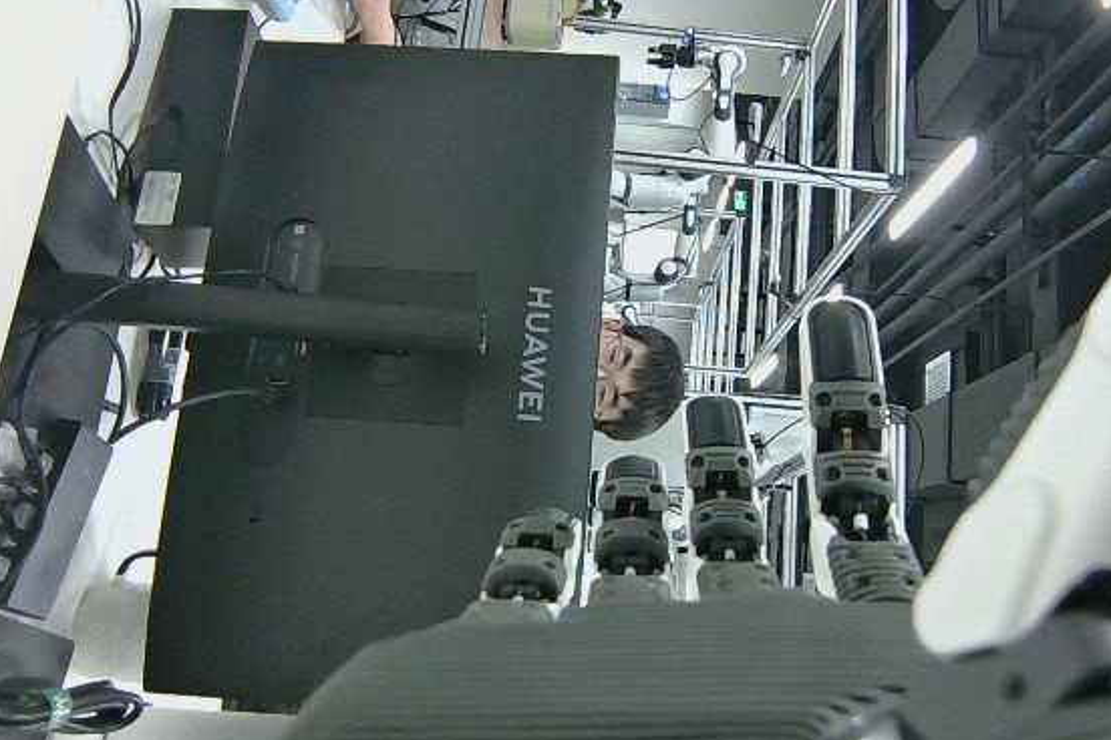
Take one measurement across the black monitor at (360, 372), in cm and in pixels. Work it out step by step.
Actual size ≈ 31.8 cm
Opposite edges: (191, 351), (593, 401)
Size in pixels = √((593 − 191)² + (401 − 351)²) = 405 px
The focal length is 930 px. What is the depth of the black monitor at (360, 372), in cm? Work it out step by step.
Depth = focal length × actual size ÷ size in pixels = 930 × 31.8 ÷ 405 = 73.0 cm
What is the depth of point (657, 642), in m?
0.17
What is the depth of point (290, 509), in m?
0.69
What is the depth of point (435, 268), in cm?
73.8
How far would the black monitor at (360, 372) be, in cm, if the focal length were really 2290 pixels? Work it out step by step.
Depth = focal length × actual size ÷ size in pixels = 2290 × 31.8 ÷ 405 = 179.8 cm
